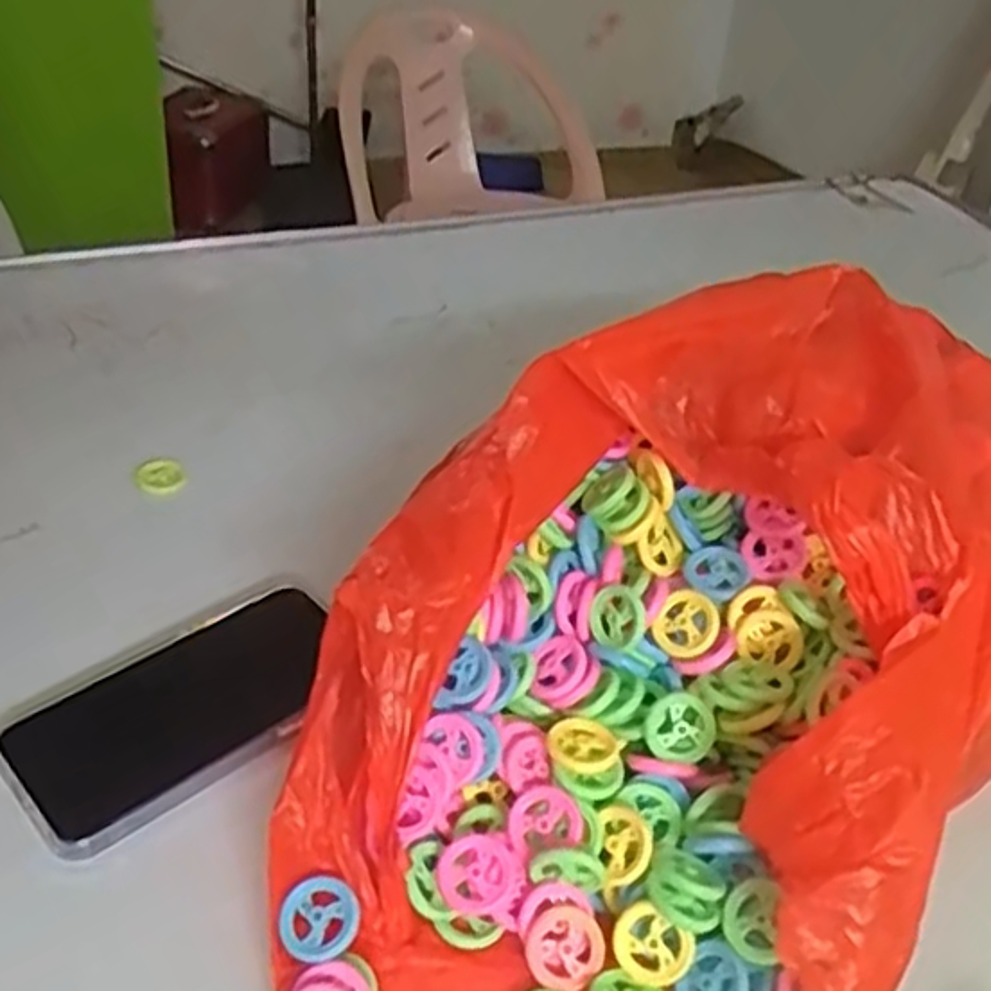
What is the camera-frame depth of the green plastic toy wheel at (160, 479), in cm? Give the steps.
Edge pixels: (133, 477), (187, 477)
Actual size across the line of sight ≈ 3.2 cm
Size in the image = 187 − 133 = 54 px
Focal length ≈ 1040 px
Distance = focal length × actual size / size in the image = 1040 × 3.2 / 54 = 61.6 cm
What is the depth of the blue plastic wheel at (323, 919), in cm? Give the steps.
Edge pixels: (318, 874), (318, 963)
Actual size across the line of sight ≈ 3.3 cm
Size in the image = 963 − 874 = 89 px
Distance = focal length × actual size / size in the image = 1040 × 3.3 / 89 = 38.6 cm
